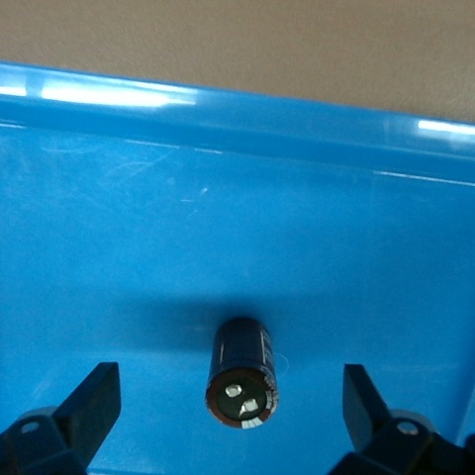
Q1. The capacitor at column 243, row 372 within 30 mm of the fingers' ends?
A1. Yes

